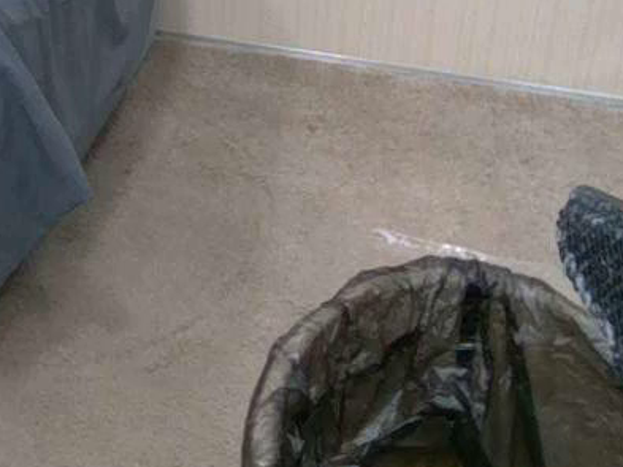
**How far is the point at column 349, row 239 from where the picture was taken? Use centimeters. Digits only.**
102.7

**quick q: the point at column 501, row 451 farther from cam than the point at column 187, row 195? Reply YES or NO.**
NO

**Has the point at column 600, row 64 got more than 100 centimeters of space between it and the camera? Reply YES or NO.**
YES

